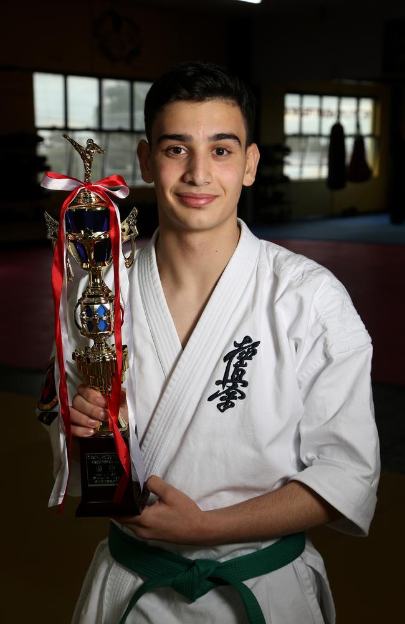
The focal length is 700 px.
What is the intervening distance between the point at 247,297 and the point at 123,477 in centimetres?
42

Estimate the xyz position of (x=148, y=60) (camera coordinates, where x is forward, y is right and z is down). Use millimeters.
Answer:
(13500, -1039, -4849)

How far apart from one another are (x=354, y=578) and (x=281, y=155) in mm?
14402

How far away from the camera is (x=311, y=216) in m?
17.6

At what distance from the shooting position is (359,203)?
1930 cm

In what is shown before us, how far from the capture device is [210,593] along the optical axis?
130 cm

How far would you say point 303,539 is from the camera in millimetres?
1380

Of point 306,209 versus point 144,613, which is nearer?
point 144,613

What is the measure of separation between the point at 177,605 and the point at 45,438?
96.8 inches

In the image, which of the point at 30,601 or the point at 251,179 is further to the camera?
the point at 30,601

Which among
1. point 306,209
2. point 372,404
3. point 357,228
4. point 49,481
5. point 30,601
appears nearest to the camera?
point 372,404

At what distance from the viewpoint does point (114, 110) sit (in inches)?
521

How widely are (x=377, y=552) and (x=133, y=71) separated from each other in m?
12.1

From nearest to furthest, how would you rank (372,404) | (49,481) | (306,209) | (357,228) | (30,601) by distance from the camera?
(372,404), (30,601), (49,481), (357,228), (306,209)

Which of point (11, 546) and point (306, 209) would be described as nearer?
point (11, 546)

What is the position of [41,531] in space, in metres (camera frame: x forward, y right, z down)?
(2.79, -0.64, 0.87)

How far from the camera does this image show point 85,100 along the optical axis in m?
12.7

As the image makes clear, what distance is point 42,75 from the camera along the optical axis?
11.9m

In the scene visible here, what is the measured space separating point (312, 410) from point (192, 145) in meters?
0.53

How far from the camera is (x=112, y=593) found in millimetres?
1344

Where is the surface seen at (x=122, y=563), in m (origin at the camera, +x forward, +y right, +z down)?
(1.35, -0.15, 0.48)

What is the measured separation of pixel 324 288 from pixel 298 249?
9.58 m

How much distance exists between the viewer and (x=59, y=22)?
1198 centimetres
